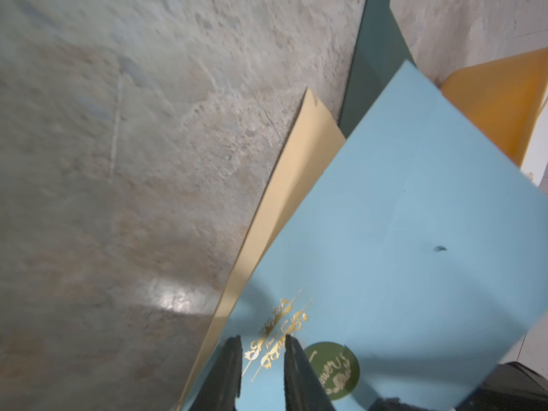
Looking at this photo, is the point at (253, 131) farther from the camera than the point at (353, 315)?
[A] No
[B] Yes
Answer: A
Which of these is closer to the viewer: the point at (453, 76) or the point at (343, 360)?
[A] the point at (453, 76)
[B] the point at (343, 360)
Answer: B
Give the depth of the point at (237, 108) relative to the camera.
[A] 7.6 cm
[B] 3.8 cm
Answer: A
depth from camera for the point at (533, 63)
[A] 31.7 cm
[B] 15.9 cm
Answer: B
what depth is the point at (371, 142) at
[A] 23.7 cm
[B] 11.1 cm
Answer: B
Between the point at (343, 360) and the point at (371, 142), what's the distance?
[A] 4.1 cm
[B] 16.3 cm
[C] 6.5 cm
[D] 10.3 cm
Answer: D
